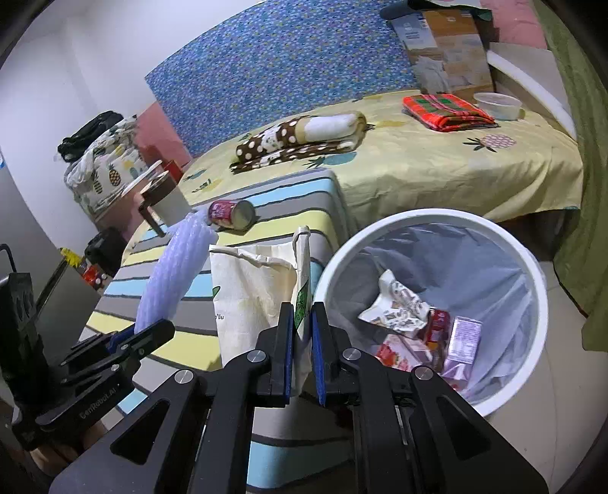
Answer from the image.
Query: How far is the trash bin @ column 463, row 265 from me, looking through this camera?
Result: It's roughly 24.5 centimetres from the lens.
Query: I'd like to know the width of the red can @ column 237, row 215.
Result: Somewhere near 4.7 centimetres.
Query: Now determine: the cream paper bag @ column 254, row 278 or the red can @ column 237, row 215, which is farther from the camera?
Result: Looks like the red can.
